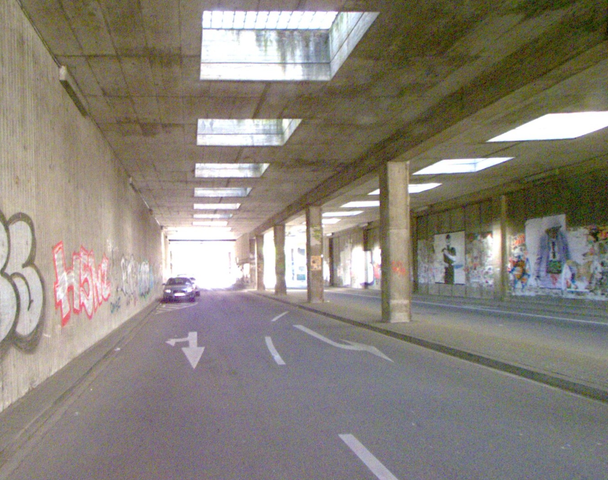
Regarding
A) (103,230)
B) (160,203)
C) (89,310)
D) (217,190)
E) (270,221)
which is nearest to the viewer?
(89,310)

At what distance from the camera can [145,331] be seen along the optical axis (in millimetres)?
11211

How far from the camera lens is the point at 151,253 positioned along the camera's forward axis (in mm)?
20426

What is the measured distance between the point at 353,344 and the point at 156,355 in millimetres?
4313

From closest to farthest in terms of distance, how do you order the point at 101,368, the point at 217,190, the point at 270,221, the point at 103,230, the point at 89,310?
1. the point at 101,368
2. the point at 89,310
3. the point at 103,230
4. the point at 217,190
5. the point at 270,221

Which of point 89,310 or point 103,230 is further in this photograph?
point 103,230

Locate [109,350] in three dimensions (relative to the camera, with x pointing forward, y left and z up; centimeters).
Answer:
(803, 417, -233)

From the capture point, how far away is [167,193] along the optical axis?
16620mm

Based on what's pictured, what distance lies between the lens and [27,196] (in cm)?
465

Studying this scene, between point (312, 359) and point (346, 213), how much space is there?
67.3 ft

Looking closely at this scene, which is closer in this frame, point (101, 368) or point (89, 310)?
point (101, 368)

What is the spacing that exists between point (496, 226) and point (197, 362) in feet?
55.2

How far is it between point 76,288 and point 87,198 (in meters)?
2.12

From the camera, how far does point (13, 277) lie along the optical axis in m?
4.19

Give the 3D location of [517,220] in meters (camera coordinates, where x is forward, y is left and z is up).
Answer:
(20.02, -8.17, 0.68)

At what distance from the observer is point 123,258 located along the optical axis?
11953 millimetres

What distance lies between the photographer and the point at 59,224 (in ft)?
19.4

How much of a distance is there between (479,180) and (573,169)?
8.92 feet

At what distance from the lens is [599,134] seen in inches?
514

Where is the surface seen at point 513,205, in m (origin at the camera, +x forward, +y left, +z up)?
(20.32, -8.09, 1.29)

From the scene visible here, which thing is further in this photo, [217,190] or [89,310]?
[217,190]

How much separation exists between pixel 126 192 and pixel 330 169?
262 inches

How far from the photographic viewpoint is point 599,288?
16613mm
